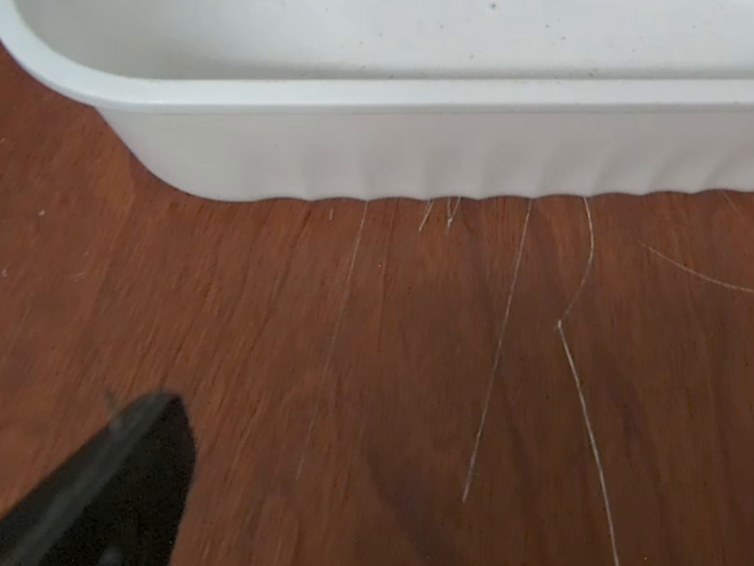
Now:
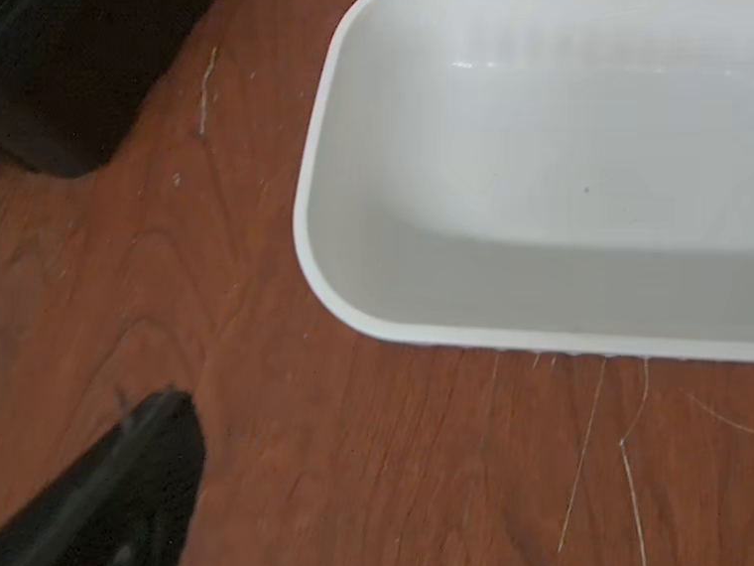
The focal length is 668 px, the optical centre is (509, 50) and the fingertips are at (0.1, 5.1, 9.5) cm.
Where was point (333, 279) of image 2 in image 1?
[53, 40]
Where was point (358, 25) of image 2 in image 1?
out of view
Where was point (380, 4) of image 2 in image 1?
out of view
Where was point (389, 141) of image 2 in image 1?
out of view
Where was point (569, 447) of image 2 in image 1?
[477, 338]
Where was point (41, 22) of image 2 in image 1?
out of view
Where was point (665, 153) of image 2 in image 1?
out of view
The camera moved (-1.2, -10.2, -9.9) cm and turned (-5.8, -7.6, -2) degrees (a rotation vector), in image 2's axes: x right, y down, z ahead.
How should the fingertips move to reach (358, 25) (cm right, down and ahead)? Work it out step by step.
In image 1: out of view, so can't triangulate
Depth by eye ~ 32.1 cm
Right of the camera = (x - centre x) * depth / focal length = (358 - 509) * 32.1 / 668 = -7.3 cm
Down from the camera = (y - centre y) * depth / focal length = (25 - 50) * 32.1 / 668 = -1.2 cm
Offset = (right, down, depth) - fingertips = (-7.3, -1.2, 32.1) - (0.1, 5.1, 9.5) = (-7.4, -6.3, 22.6) cm
Between the fingers? no
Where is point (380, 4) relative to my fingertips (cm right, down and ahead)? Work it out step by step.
In image 1: out of view, so can't triangulate
Depth by eye ~ 32.8 cm
Right of the camera ~ -6.3 cm
Down from the camera ~ -2.1 cm
Offset = (right, down, depth) - fingertips = (-6.3, -2.1, 32.8) - (0.1, 5.1, 9.5) = (-6.4, -7.2, 23.3) cm
Between the fingers? no
